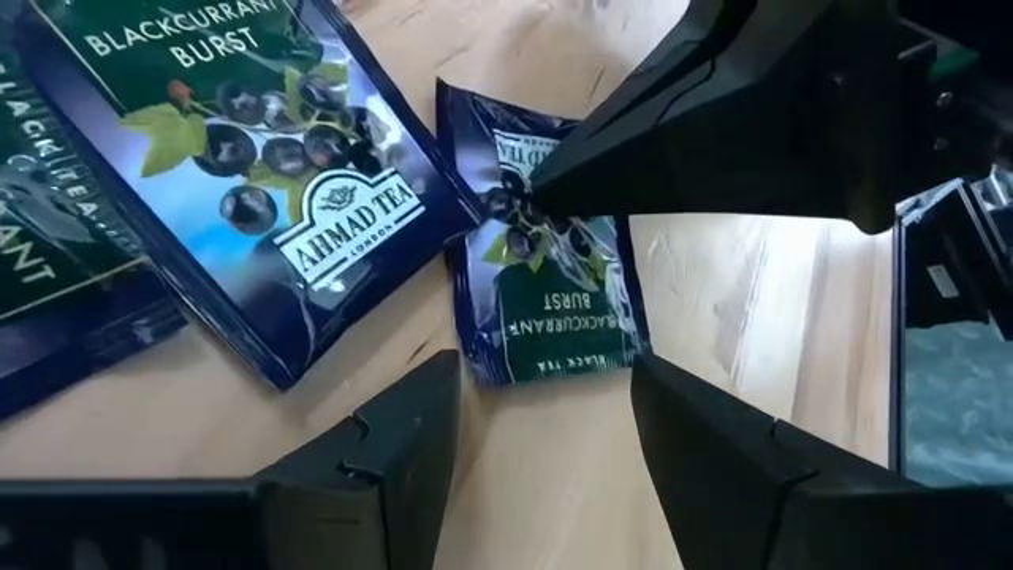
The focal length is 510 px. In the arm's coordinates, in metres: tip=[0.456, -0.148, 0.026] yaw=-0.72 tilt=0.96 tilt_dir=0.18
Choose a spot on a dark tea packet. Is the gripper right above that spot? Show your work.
Dark tea packet: pixel (89, 311)
Spot straight below the gripper: (514, 386)
Gap right in the image ≈ -0.080 m
Gap up in the image ≈ 0.003 m
Image right, in the arm's axes = (cos(yaw), sin(yaw)) = (cos(-0.72), sin(-0.72)) = (0.752, -0.659)
Image up, in the arm's axes = (-sin(yaw), cos(yaw)) = (0.659, 0.752)
Move = gap right * image right + gap up * image up = -0.080 * (0.752, -0.659) + 0.003 * (0.659, 0.752) = (-0.058, 0.055) m
New position = tip + move = (0.456, -0.148) + (-0.058, 0.055) = (0.398, -0.093) m
Distance to move = sqrt((-0.058)^2 + 0.055^2) = 0.080 m
Lined up (within 0.02 m)? 0.080 >= 0.02, so no
